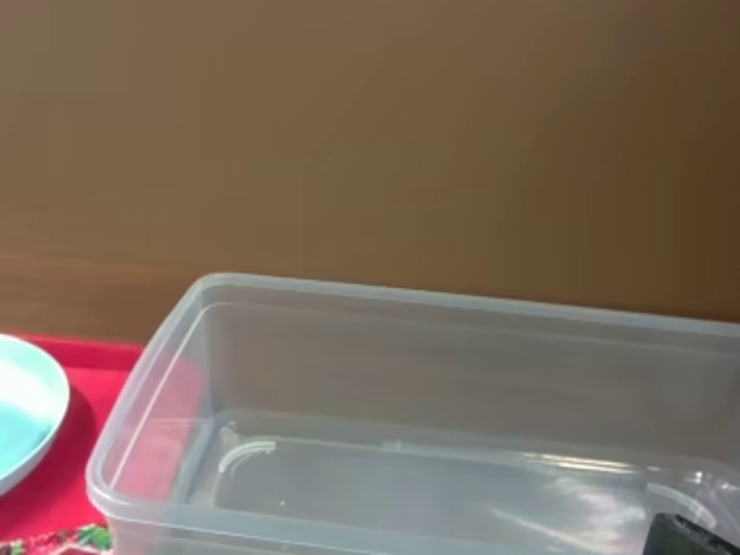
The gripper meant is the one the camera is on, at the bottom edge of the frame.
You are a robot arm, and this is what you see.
Q1. The light blue plate at (17,387) right of the gripper? (Y/N)
A1. N

Q2. What's the remaining forward stroke to the light blue plate at (17,387)? Answer in a sentence.
A2. Along the gripper's pointing direction, the light blue plate at (17,387) lies ahead of the fingertips by 28.4 centimeters.

